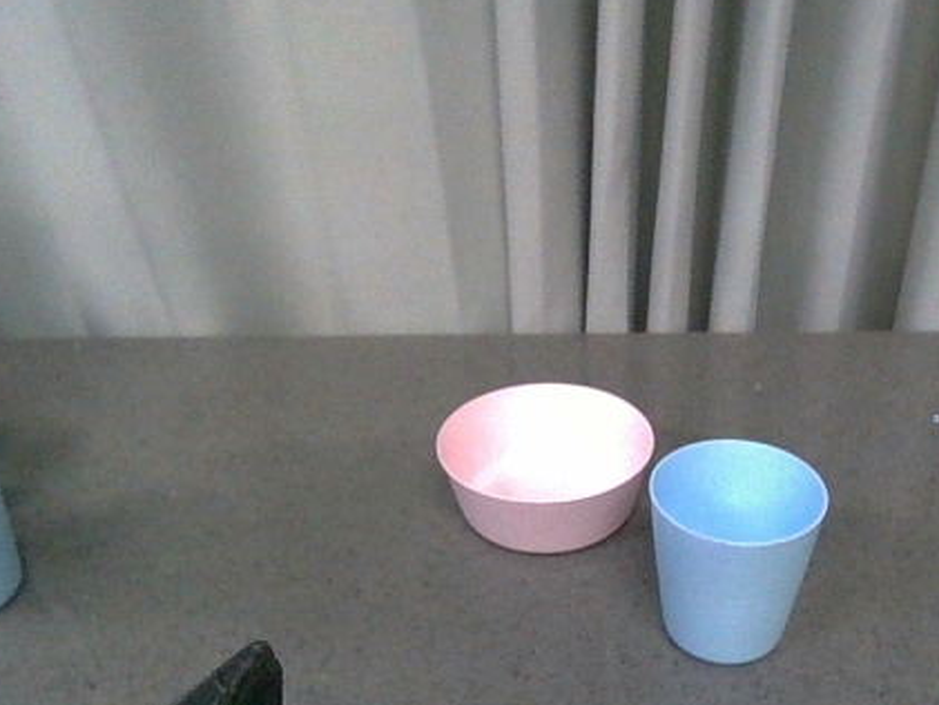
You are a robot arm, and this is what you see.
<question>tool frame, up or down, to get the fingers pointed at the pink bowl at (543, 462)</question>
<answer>down</answer>
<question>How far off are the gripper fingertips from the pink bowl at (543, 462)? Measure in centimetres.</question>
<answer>45</answer>
